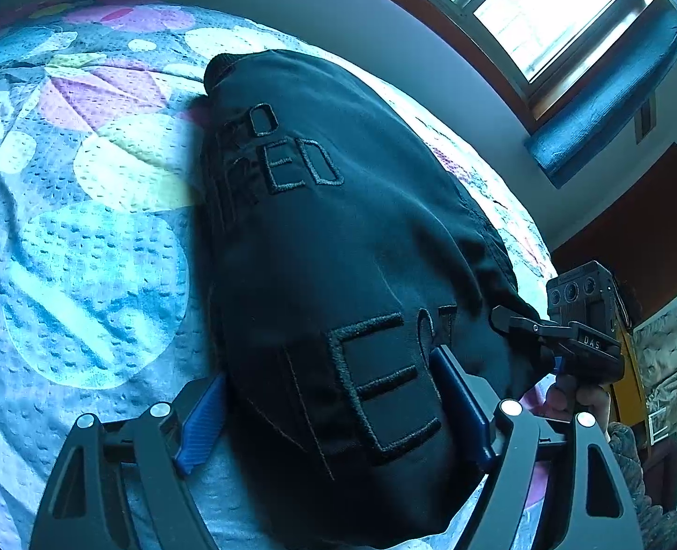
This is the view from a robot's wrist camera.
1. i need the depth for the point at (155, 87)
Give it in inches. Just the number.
6.7
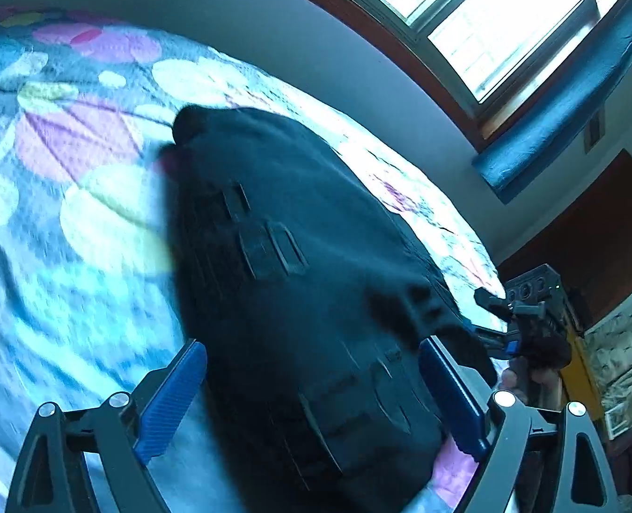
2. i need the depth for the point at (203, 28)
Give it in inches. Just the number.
18.4
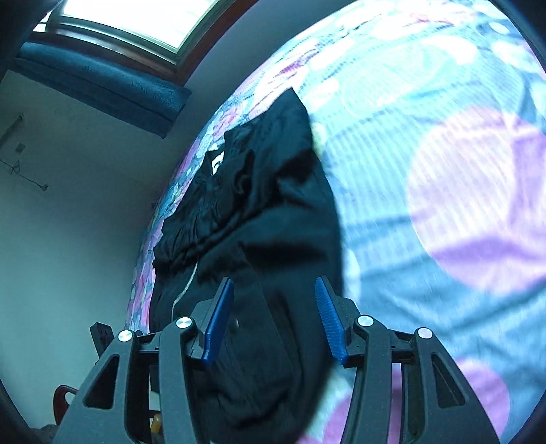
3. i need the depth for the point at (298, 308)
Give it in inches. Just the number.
5.5
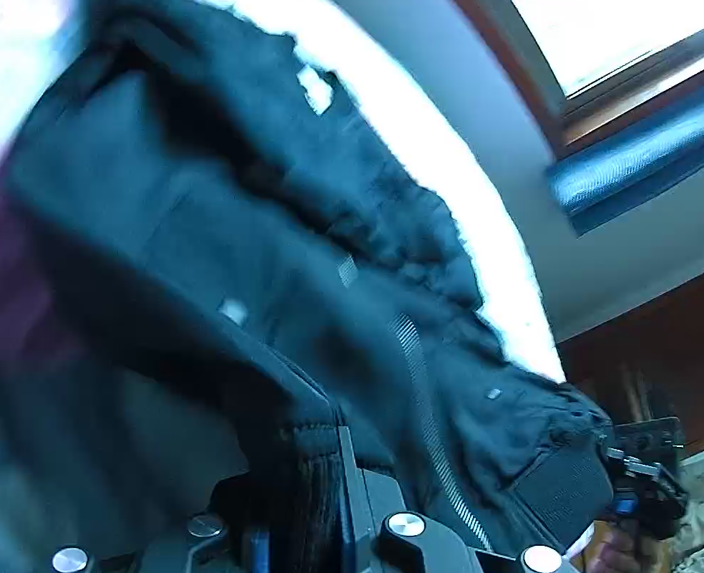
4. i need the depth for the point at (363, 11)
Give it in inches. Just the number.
34.2
